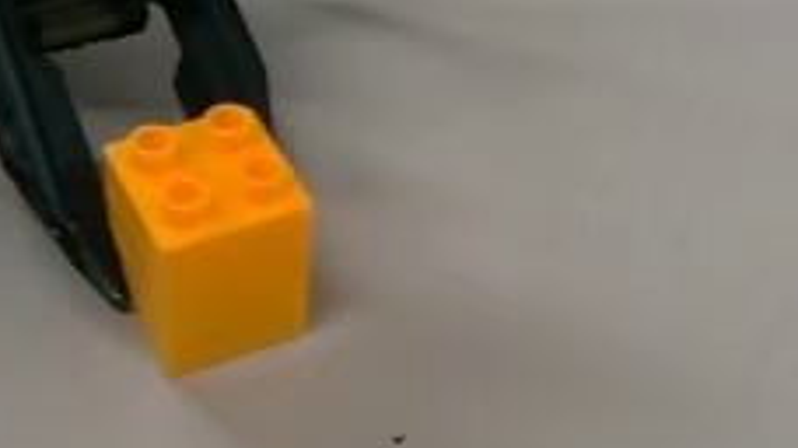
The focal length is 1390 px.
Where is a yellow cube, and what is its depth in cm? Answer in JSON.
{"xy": [211, 211], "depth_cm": 24.1}
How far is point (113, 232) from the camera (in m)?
0.27
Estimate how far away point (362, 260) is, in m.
0.28
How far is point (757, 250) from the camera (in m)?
0.28
